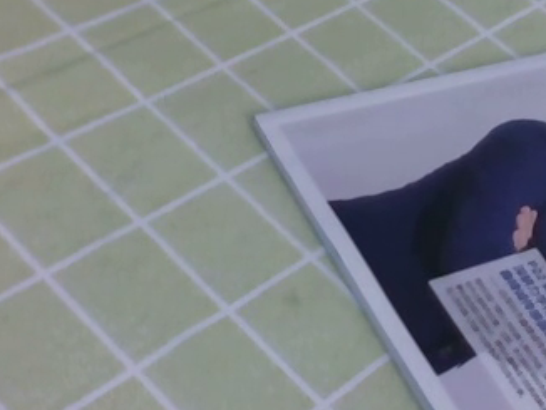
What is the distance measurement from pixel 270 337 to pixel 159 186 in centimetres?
7.5

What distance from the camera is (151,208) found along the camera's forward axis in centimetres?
37.3

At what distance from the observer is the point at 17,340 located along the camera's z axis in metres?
0.330

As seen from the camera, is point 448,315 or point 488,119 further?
point 488,119

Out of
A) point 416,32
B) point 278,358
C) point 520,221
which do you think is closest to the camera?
point 278,358

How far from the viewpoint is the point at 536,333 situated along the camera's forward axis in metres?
0.355

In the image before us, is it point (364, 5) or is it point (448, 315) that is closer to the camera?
point (448, 315)

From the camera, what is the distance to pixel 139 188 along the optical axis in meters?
0.379

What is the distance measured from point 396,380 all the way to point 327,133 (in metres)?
0.114

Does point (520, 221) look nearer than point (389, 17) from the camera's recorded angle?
Yes

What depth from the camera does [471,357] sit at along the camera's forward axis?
34.4 centimetres

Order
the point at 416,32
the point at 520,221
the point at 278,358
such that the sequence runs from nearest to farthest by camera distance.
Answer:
the point at 278,358
the point at 520,221
the point at 416,32

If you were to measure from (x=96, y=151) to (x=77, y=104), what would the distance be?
0.025 meters

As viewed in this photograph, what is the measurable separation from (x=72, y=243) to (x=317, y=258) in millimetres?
85

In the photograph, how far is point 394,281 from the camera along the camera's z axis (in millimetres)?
361

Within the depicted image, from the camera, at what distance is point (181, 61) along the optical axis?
426 mm

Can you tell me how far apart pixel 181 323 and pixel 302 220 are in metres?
0.065

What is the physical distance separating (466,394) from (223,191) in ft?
0.388

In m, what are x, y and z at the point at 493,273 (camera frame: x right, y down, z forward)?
(0.081, 0.025, 0.371)

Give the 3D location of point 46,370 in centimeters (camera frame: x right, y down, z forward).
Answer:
(-7.1, 5.2, 32.4)

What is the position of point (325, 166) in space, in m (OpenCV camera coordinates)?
(0.020, -0.015, 0.395)

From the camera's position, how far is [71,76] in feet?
1.348

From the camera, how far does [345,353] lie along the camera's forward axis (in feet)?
1.122
